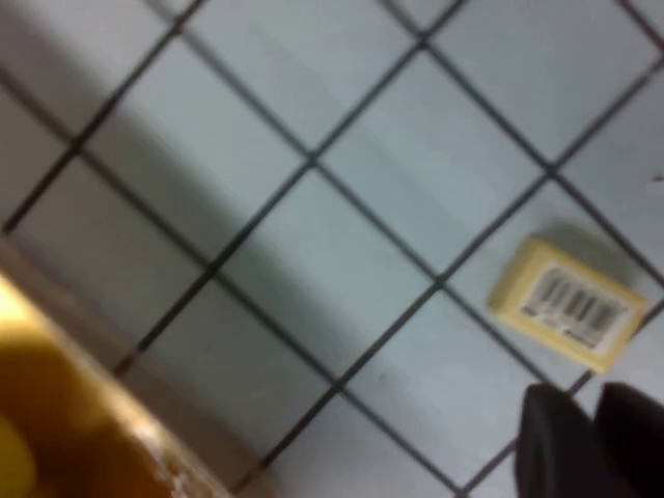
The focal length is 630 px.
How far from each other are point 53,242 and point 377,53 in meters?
0.11

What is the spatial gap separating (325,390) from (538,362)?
6.6 cm

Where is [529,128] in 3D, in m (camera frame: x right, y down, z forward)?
(0.058, -0.039, 0.185)

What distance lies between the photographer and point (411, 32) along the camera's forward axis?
0.597 ft

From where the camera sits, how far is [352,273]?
19.0 centimetres

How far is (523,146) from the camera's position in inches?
7.30

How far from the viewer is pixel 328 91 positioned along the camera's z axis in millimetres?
185

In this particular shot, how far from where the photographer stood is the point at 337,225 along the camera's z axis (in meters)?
0.19

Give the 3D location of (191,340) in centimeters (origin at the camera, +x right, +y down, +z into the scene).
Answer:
(-4.1, 2.3, 18.6)

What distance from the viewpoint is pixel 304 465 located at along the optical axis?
199 millimetres

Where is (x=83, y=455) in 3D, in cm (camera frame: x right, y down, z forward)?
(-7.0, 5.5, 18.1)

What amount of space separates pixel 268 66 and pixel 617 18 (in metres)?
0.10

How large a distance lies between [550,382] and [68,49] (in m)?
0.17

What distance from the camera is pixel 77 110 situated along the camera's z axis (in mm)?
178

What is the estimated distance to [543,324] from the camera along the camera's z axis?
17.7 centimetres

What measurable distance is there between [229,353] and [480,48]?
0.12 metres

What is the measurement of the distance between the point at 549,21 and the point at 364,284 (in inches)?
3.63

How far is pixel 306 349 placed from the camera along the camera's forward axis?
0.19 metres
